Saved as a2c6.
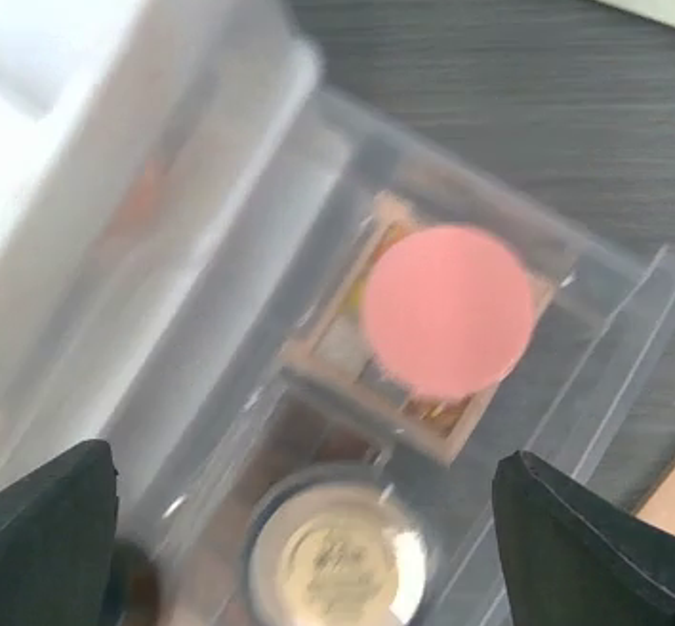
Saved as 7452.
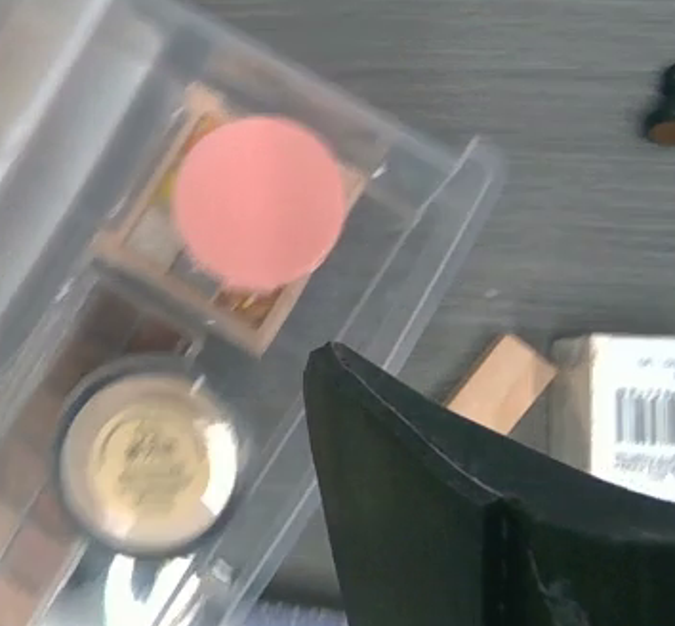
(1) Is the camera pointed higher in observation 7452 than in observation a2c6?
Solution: no
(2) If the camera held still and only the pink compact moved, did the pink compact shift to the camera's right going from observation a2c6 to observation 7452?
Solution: no
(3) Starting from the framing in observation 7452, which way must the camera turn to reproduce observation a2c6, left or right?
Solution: left
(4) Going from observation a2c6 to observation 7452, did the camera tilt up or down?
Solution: down
